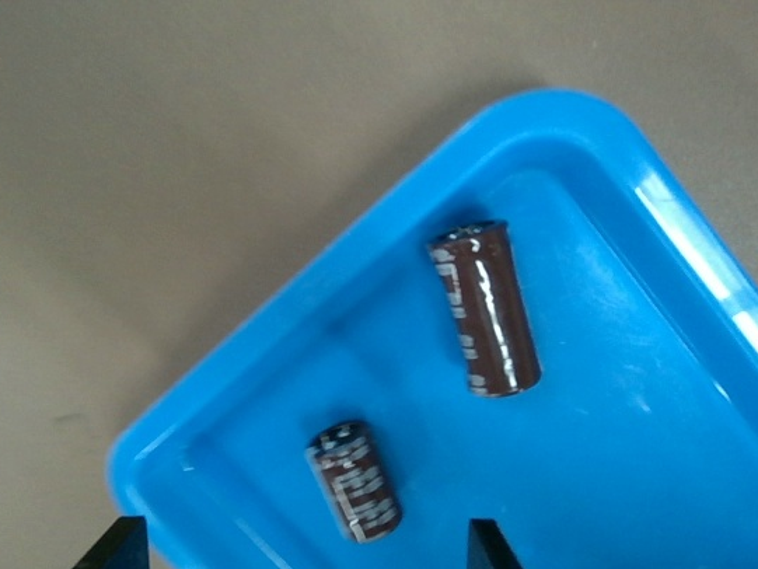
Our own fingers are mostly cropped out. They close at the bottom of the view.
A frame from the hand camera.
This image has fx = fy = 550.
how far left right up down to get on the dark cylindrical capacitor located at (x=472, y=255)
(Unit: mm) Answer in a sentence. Correction is 55 mm to the right and 90 mm up.
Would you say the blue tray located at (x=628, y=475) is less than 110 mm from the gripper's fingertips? Nope
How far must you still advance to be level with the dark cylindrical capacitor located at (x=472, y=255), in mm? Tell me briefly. About 29 mm.
